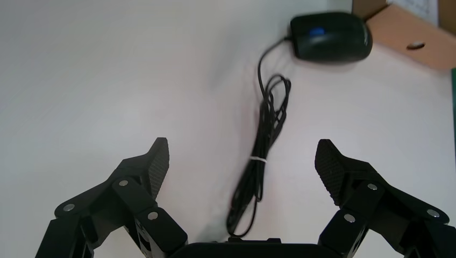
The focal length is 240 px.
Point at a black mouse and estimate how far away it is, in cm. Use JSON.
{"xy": [330, 36], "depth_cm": 27.8}
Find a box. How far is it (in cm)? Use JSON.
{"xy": [414, 38], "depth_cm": 31.4}
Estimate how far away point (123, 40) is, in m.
0.244
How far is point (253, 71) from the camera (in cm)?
27.5
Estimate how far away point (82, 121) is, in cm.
22.0
